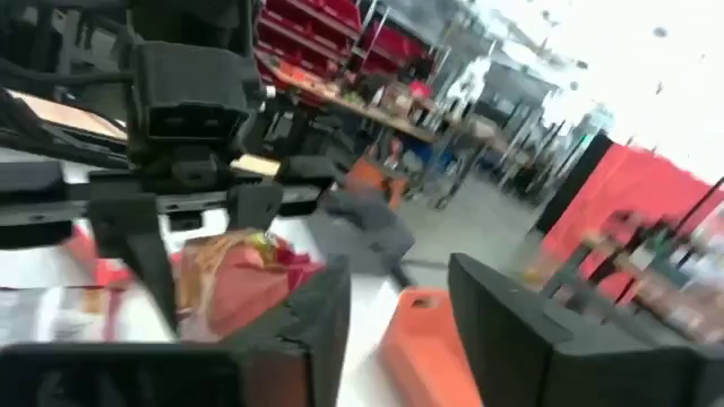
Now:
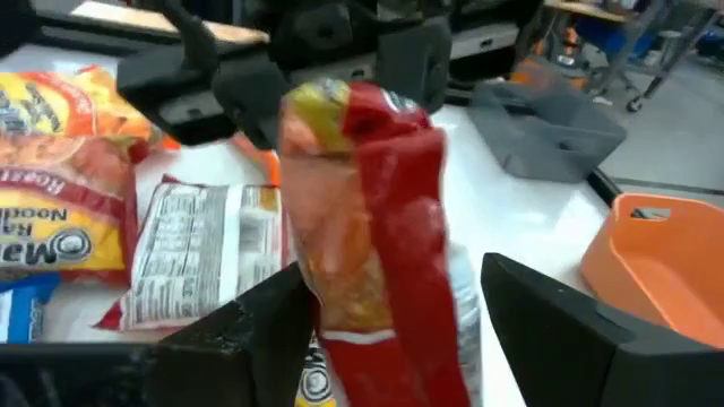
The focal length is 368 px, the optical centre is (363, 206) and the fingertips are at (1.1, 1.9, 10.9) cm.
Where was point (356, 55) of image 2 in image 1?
[209, 192]
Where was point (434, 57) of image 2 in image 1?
[271, 204]
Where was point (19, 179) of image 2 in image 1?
out of view
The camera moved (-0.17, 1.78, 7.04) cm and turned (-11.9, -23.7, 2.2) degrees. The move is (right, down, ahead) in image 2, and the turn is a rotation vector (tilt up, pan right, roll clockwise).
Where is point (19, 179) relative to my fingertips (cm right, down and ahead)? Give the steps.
Same point in image 1: out of view, so can't triangulate
Depth ~ 22.4 cm
Right of the camera ~ -21.2 cm
Down from the camera ~ -1.7 cm
From the fingertips = (right, down, depth) - fingertips = (-21.2, -1.7, 22.4) - (1.1, 1.9, 10.9) = (-22.3, -3.6, 11.5) cm
If I closed now, would that point be between the fingertips? no
